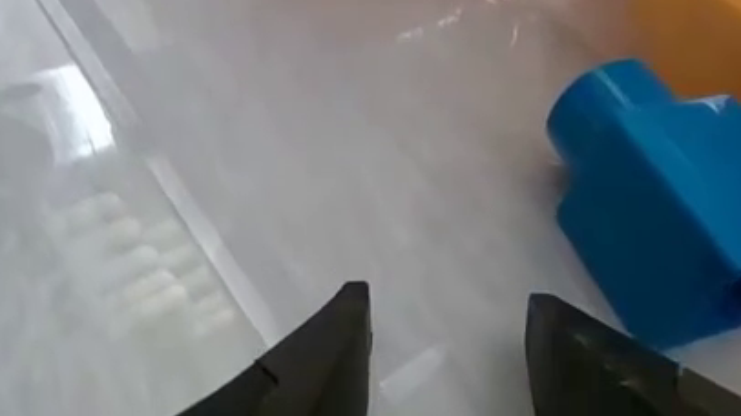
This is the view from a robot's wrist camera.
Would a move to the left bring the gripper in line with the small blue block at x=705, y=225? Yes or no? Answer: no
